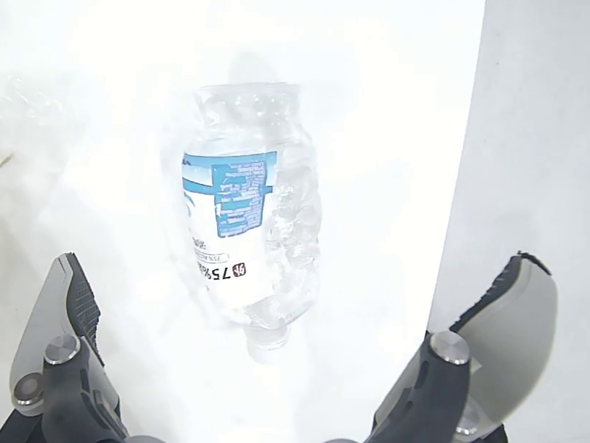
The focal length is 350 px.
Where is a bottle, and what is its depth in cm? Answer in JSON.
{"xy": [249, 185], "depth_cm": 17.5}
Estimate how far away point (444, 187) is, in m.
0.241
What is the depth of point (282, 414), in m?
0.329
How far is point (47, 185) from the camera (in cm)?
22.8
